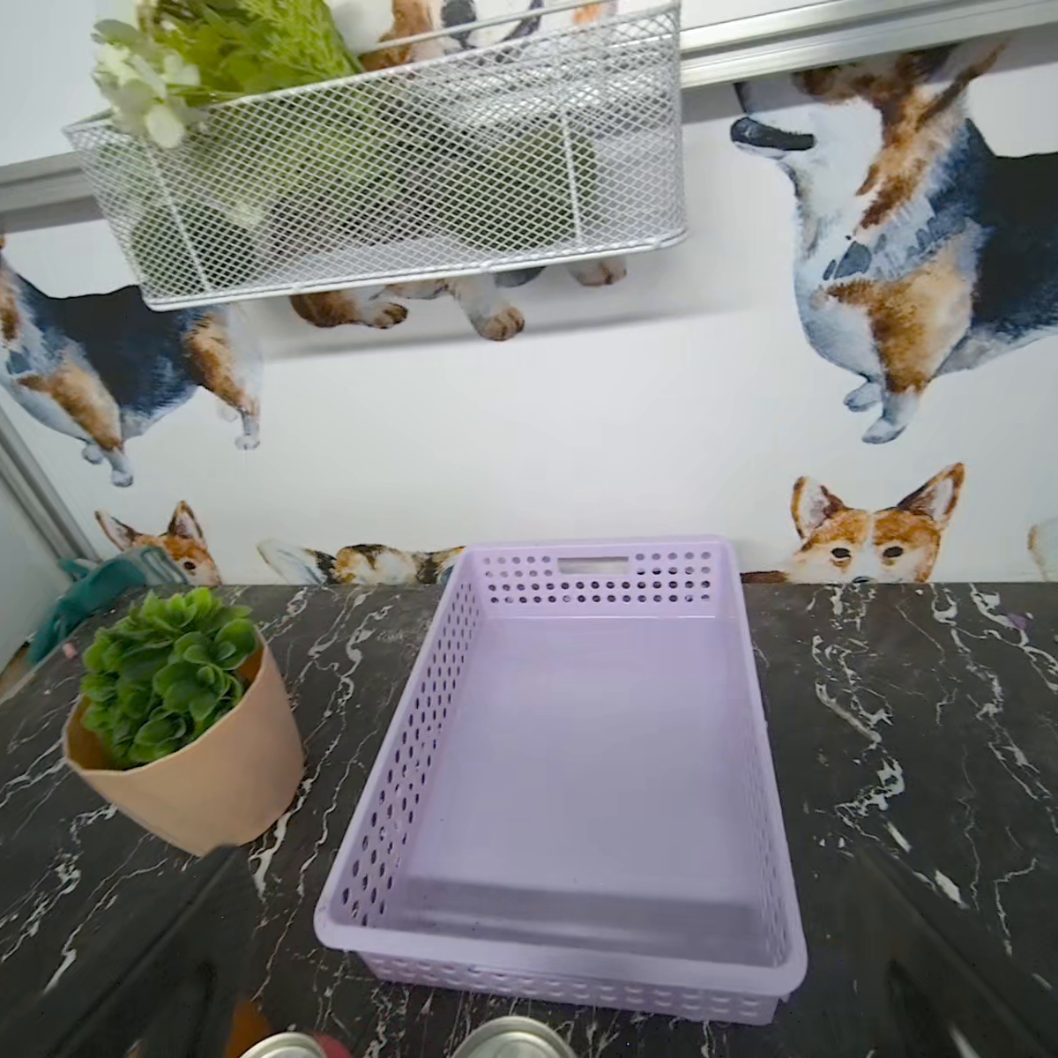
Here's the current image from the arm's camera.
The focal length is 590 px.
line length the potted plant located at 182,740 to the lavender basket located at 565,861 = 27 cm.
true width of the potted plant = 18 cm.
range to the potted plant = 41 cm.
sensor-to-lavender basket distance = 41 cm.
